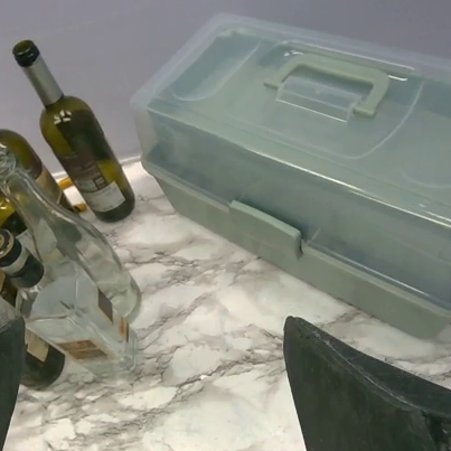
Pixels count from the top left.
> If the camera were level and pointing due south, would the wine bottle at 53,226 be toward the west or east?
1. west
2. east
2.
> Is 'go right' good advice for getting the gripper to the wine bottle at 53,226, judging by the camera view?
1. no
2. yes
1.
